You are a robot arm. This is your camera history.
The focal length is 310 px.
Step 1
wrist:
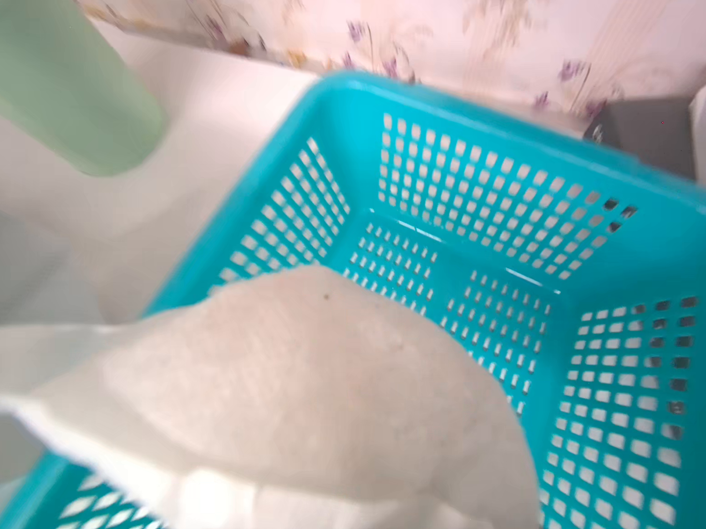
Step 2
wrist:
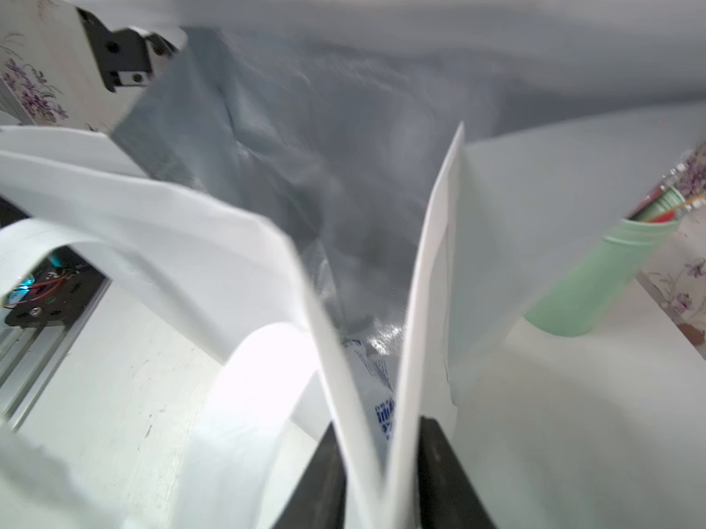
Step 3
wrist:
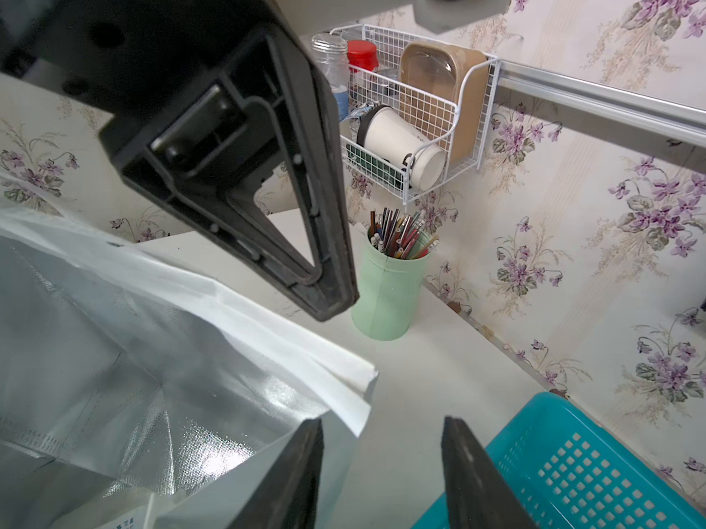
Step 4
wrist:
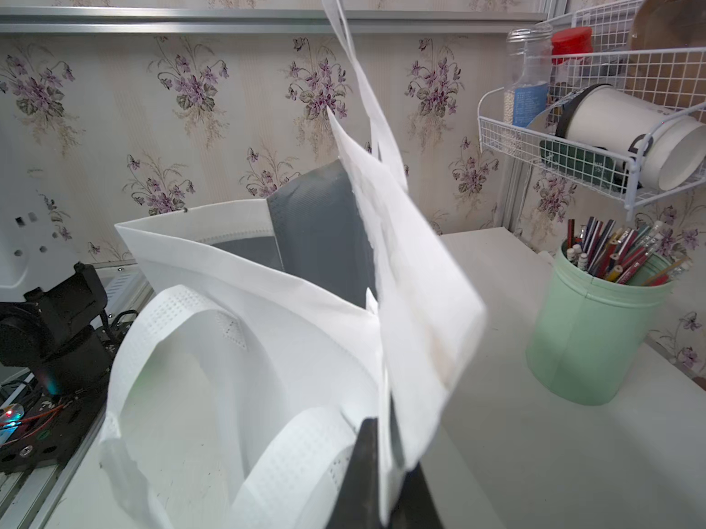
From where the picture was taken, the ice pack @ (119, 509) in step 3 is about 28 centimetres away.
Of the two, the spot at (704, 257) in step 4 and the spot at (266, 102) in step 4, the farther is the spot at (266, 102) in step 4.
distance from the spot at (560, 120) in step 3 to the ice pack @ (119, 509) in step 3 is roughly 65 centimetres
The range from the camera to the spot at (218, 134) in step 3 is 10 centimetres.
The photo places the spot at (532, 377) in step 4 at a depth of 37 centimetres.
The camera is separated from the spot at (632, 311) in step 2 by 36 centimetres.
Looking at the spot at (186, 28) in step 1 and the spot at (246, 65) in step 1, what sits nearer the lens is the spot at (246, 65) in step 1.
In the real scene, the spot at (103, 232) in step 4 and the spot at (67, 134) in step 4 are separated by 17 centimetres, point to point.
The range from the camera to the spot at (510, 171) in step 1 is 19 centimetres.
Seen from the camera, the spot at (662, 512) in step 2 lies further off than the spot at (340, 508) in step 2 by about 16 centimetres.
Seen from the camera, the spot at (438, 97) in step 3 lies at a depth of 41 centimetres.
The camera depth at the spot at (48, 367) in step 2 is 35 centimetres.
